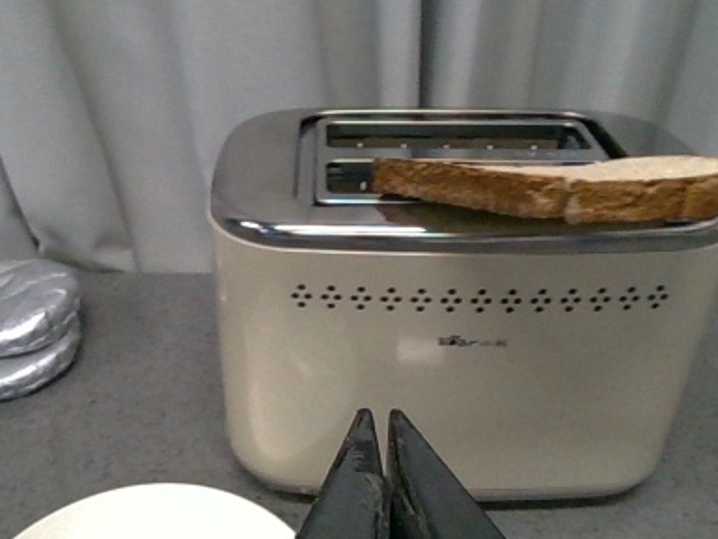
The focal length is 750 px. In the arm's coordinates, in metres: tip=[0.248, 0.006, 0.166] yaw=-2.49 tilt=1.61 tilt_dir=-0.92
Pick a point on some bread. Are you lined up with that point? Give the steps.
Bread: at (569, 187)
Spot straight below the gripper: below the picture
Gap right in the picture ≈ 0.080 m
Gap up in the picture ≈ 0.153 m
Picture right, in the arm's axes = (cos(yaw), sin(yaw)) = (cos(-2.49), sin(-2.49)) = (-0.795, -0.606)
Picture up, in the arm's axes = (-sin(yaw), cos(yaw)) = (0.606, -0.795)
Move = gap right × picture right + gap up × picture up = 0.080 × (-0.795, -0.606) + 0.153 × (0.606, -0.795) = (0.029, -0.170) m
New position = tip + move = (0.248, 0.006) + (0.029, -0.170) = (0.277, -0.164) m
Length of the move = √(0.029² + (-0.170)²) = 0.172 m
Lined up (within 0.02 m)? 0.172 ≥ 0.02, so no
